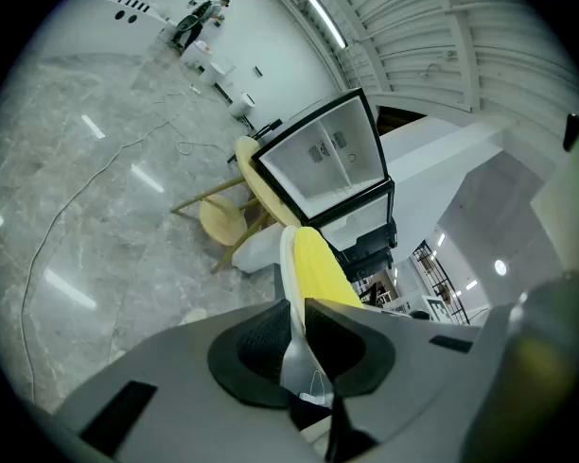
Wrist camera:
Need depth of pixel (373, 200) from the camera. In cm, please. Its depth is about 60.0 cm.
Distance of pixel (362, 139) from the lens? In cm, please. Estimated at 53.0 cm.
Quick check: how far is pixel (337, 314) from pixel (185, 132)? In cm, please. Just about 190.9 cm.
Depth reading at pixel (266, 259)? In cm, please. Estimated at 108.5 cm.
